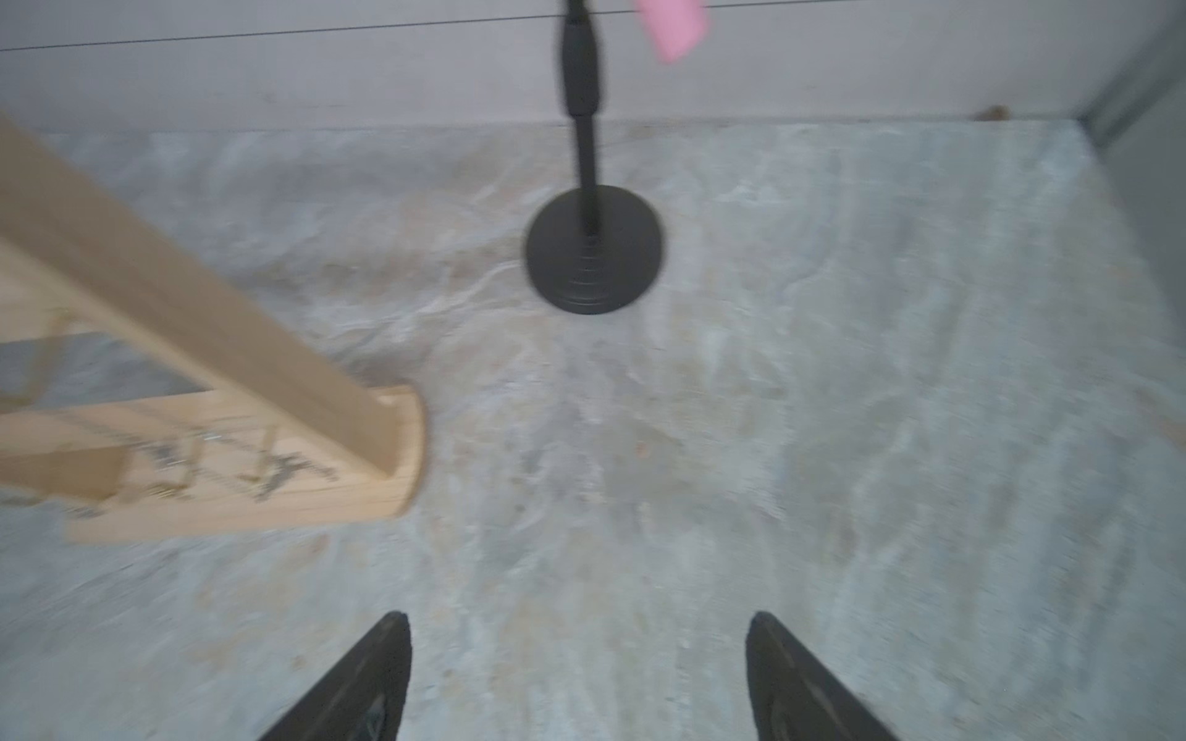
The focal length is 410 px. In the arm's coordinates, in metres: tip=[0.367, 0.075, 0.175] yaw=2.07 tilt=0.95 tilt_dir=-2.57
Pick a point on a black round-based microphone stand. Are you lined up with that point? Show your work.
Black round-based microphone stand: pixel (593, 251)
Where the gripper would land if lowered straight down: (607, 627)
Gap right in the image ≈ -0.003 m
Gap up in the image ≈ 0.252 m
Image right, in the arm's axes = (cos(yaw), sin(yaw)) = (cos(2.07), sin(2.07)) = (-0.479, 0.878)
Image up, in the arm's axes = (-sin(yaw), cos(yaw)) = (-0.878, -0.479)
Move = gap right × image right + gap up × image up = -0.003 × (-0.479, 0.878) + 0.252 × (-0.878, -0.479) = (-0.220, -0.123) m
New position = tip + move = (0.367, 0.075) + (-0.220, -0.123) = (0.147, -0.048) m
Distance to move = √((-0.220)² + (-0.123)²) = 0.252 m
Lined up (within 0.02 m)? 0.252 ≥ 0.02, so no
